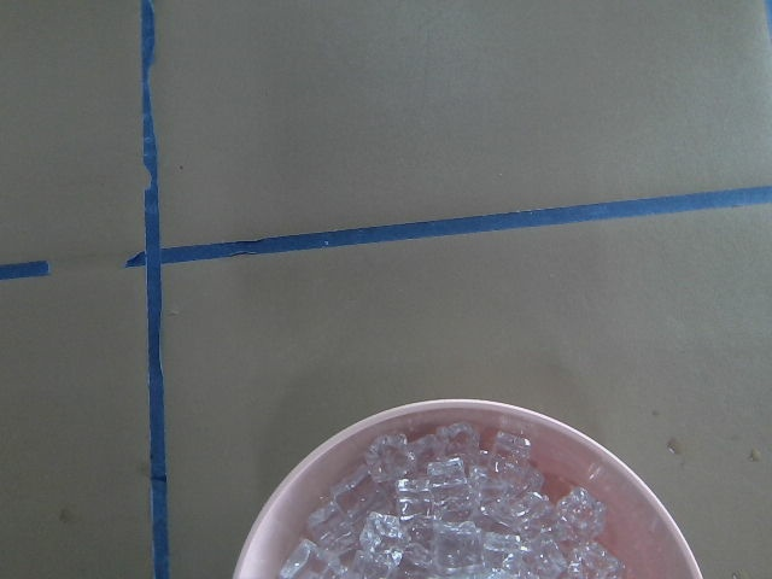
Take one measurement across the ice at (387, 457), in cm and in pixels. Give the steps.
Real size ≈ 2.2 cm
Endpoints: (368, 465), (407, 450)
Apparent size = √((407 - 368)² + (465 - 450)²) = 42 px
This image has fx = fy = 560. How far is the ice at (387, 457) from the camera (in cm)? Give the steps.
Distance = focal length · real size / apparent size = 560 · 2.2 / 42 = 29.3 cm
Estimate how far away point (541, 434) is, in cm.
25.6
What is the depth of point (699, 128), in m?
0.343
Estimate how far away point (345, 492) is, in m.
0.295
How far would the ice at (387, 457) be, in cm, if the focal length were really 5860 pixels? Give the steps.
Distance = focal length · real size / apparent size = 5860 · 2.2 / 42 = 307.0 cm
